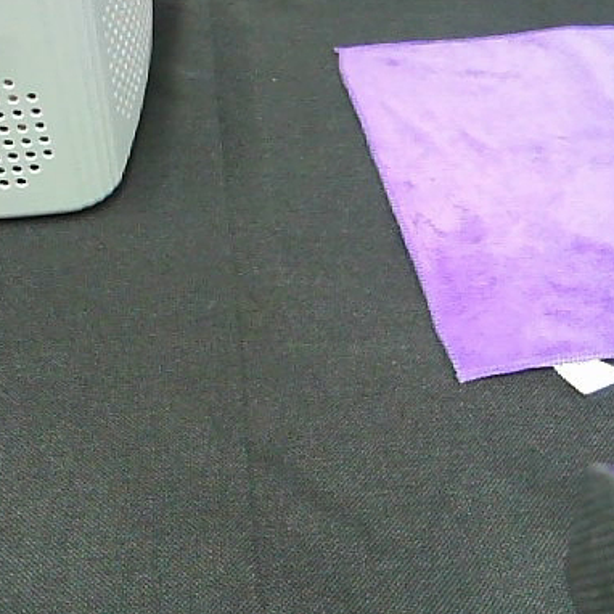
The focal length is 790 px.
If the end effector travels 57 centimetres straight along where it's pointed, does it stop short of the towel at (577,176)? No.
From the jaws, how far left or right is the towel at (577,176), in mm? About 180 millimetres right.
